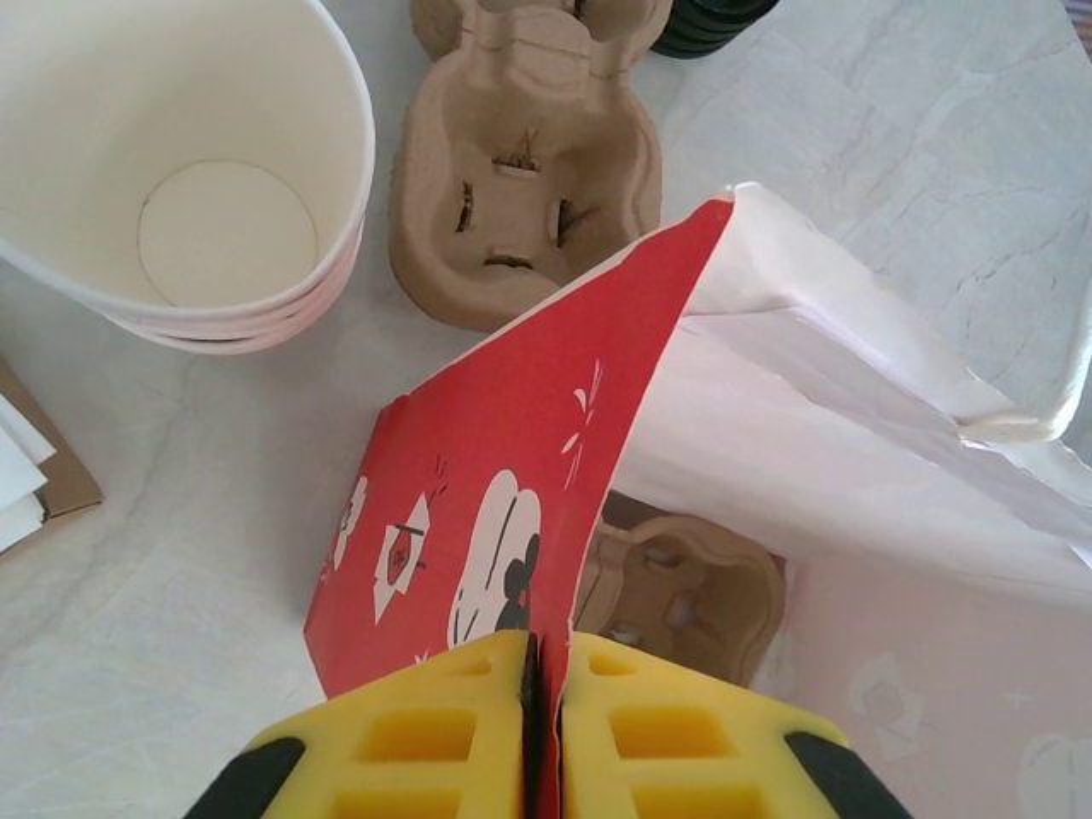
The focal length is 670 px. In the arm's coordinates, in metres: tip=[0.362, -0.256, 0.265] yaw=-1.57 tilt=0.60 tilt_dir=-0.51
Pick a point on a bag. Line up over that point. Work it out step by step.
Bag: pixel (512, 461)
Where the gripper would land: (488, 617)
Offset right in the image ≈ 0.004 m
Offset up in the image ≈ 0.028 m
Image right, in the arm's axes = (cos(yaw), sin(yaw)) = (cos(-1.57), sin(-1.57)) = (0.001, -1.000)
Image up, in the arm's axes = (-sin(yaw), cos(yaw)) = (1.000, 0.001)
Move = offset right · image right + offset up · image up = 0.004 · (0.001, -1.000) + 0.028 · (1.000, 0.001) = (0.028, -0.004) m
New position = tip + move = (0.362, -0.256) + (0.028, -0.004) = (0.390, -0.260) m
Length of the move = √(0.028² + (-0.004)²) = 0.028 m
Lined up before the move (within 0.02 m)? 0.028 ≥ 0.02, so no
